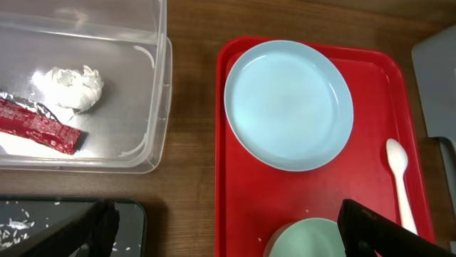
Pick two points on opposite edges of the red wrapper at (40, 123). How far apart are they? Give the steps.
Physical size ≈ 4.1 cm
Opposite edges: (34, 141), (46, 107)
Apparent size = √((46 − 34)² + (141 − 107)²) = 36 px
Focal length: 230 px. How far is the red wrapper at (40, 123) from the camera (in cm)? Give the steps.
Depth = focal length × physical size ÷ apparent size = 230 × 4.1 ÷ 36 = 26.2 cm
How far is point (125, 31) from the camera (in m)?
0.317
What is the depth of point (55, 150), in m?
0.268
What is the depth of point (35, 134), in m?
0.258
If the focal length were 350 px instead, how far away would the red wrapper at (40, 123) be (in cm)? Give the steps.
Depth = focal length × physical size ÷ apparent size = 350 × 4.1 ÷ 36 = 39.9 cm
